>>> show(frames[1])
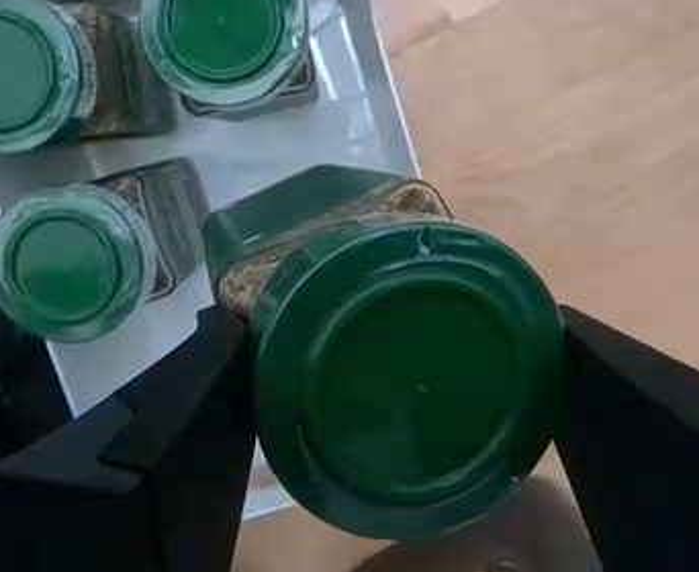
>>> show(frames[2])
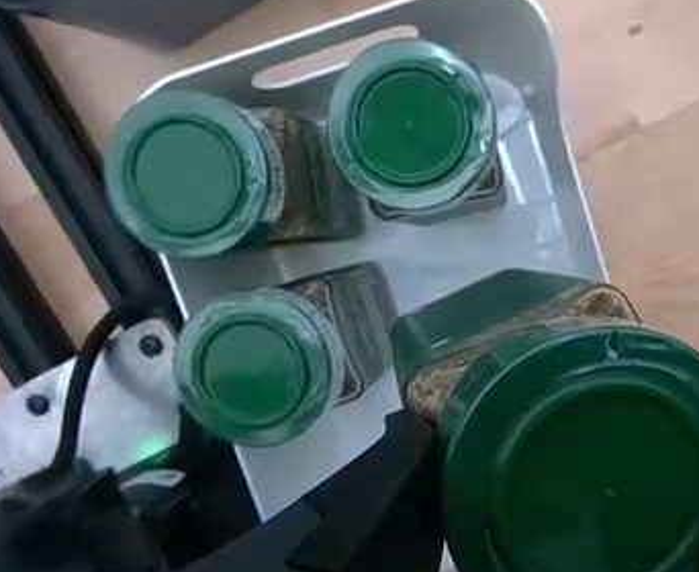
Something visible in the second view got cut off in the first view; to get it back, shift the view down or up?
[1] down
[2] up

2

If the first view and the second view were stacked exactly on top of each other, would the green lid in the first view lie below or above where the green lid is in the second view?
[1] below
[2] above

2

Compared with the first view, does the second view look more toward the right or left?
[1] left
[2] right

1

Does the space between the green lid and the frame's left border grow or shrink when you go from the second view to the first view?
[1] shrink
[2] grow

1

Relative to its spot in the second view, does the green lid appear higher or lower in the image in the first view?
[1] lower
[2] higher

2

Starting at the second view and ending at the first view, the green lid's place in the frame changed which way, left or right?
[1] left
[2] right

1

